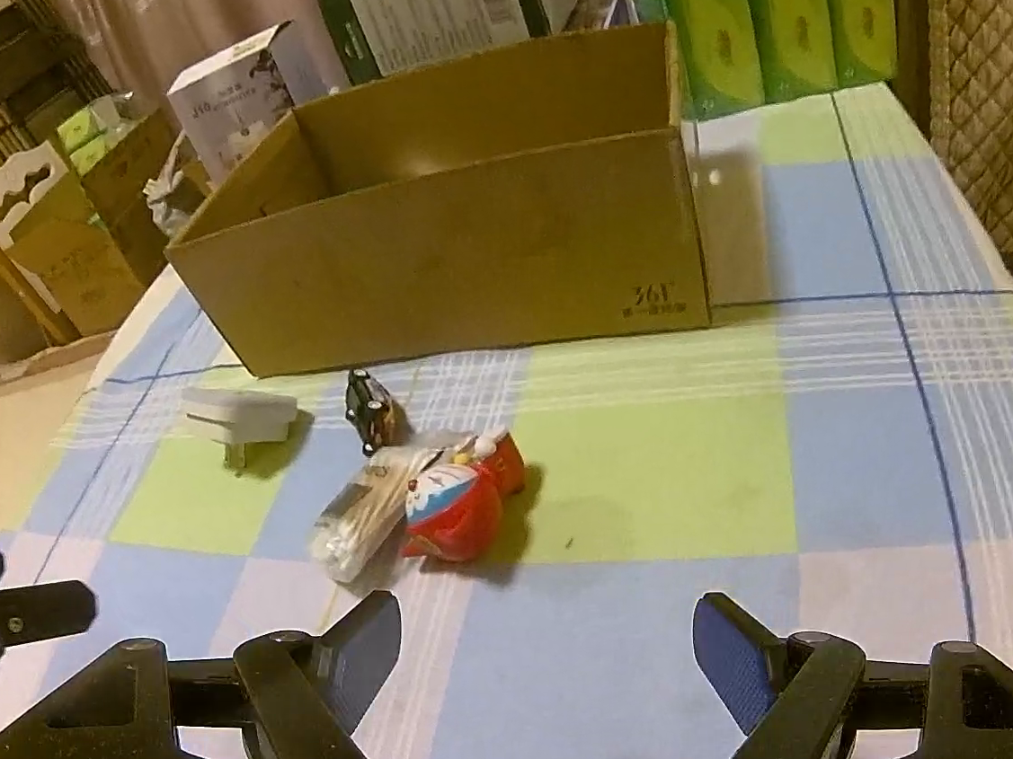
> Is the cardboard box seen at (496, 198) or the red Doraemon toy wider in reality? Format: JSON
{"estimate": "cardboard box"}
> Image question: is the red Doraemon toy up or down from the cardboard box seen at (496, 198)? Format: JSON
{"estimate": "down"}
